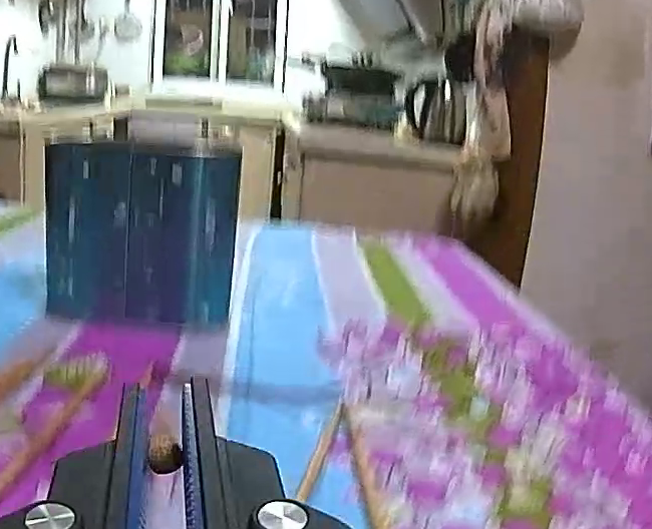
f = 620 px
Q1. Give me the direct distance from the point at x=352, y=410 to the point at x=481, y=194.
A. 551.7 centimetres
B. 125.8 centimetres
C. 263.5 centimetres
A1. B

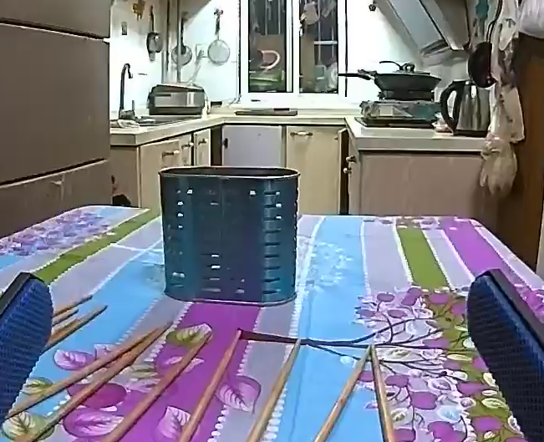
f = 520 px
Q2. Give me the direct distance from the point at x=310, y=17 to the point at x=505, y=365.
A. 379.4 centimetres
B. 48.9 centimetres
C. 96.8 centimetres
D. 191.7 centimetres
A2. A

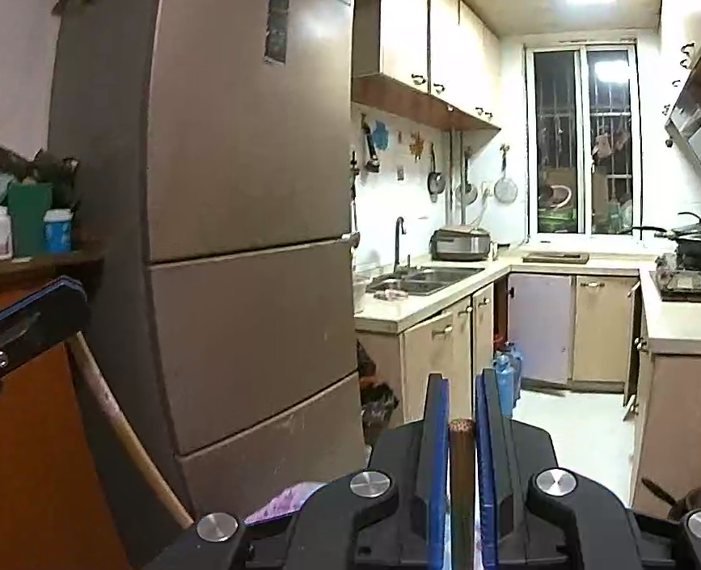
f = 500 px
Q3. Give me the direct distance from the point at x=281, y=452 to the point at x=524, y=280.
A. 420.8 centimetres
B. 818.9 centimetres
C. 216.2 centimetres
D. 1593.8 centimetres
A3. C

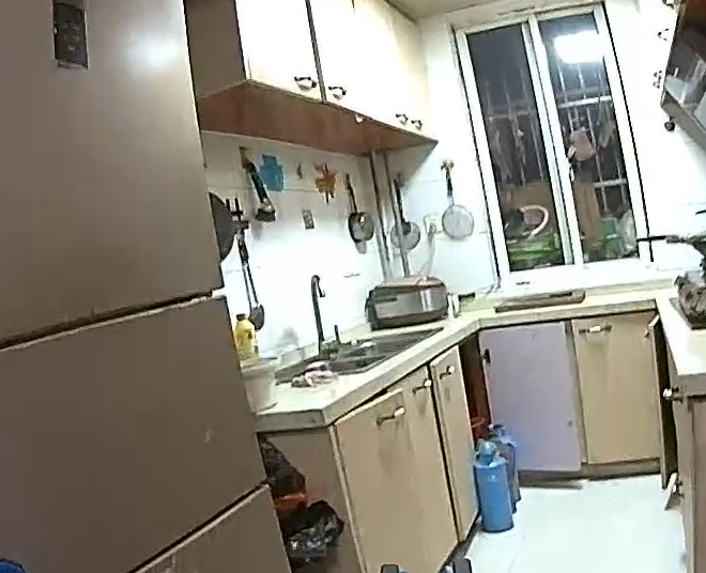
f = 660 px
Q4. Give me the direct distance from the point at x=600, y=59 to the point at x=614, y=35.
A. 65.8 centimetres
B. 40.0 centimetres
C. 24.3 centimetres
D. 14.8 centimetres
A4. D

